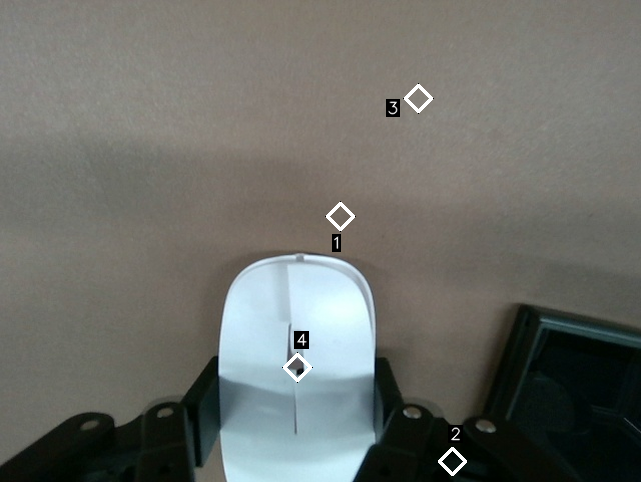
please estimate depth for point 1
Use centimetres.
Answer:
14.4 centimetres.
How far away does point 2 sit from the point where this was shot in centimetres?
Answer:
10.3 centimetres.
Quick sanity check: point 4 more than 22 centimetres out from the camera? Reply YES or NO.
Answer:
NO.
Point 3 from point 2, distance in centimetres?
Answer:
11.4 centimetres.
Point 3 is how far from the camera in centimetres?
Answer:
13.6 centimetres.
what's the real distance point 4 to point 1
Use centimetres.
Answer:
5.5 centimetres.
